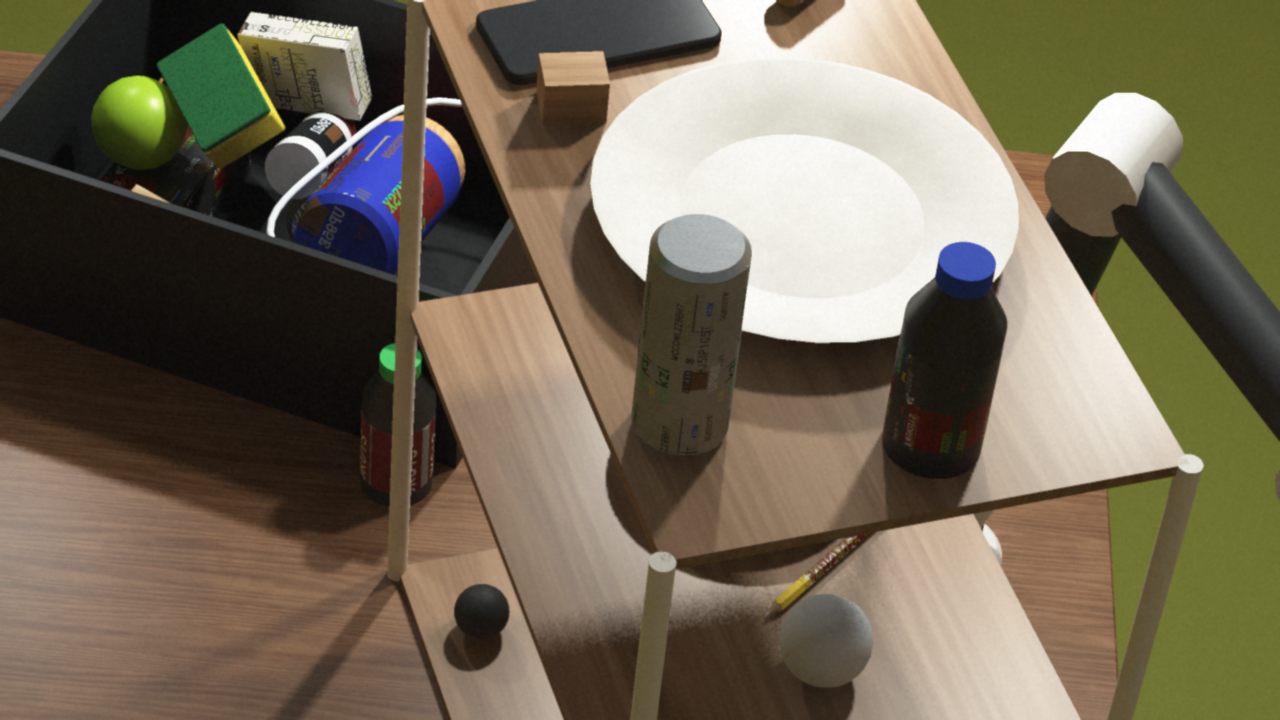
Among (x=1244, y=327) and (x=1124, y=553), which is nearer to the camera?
(x=1244, y=327)

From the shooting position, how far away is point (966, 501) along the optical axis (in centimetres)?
176.8

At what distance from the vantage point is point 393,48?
2648mm

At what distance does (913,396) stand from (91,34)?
1.063 metres

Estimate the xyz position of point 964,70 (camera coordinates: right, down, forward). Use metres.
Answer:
(0.400, -0.357, 4.082)

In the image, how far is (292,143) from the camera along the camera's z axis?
253.4cm

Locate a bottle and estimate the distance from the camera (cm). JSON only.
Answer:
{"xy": [946, 367], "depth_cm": 172.1}

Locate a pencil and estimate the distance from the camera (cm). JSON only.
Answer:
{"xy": [814, 574], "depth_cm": 206.8}

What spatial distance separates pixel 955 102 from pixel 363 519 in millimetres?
654

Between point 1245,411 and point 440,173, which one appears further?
point 1245,411

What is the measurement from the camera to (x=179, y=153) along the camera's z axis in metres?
2.622

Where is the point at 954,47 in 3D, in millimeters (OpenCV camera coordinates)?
(391, -388, 4113)

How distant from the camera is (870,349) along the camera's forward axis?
184.7 cm

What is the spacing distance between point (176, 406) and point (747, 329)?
2.669ft

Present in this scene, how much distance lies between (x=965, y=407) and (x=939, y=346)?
46 mm

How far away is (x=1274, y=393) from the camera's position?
2.036 metres

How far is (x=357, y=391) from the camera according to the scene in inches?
97.64

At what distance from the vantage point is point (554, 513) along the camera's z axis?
2.099 meters

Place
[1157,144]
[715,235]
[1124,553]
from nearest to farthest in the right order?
1. [715,235]
2. [1157,144]
3. [1124,553]
